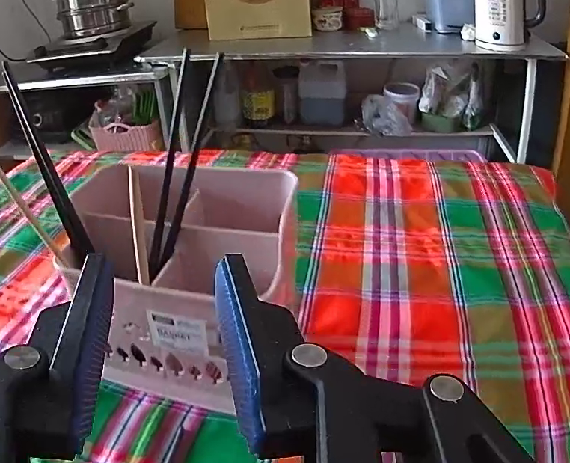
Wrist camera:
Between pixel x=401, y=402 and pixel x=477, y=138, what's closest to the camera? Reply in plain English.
Pixel x=401, y=402, by the look of it.

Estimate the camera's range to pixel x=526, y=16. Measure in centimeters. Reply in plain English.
The camera is 99.6 cm from pixel x=526, y=16.

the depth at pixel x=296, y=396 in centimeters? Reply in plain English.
I'd estimate 8.0 cm.

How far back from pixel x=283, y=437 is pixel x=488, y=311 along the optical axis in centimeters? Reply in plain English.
Roughly 29.8 cm farther from the camera.

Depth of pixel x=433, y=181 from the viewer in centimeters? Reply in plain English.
That's 55.5 cm.

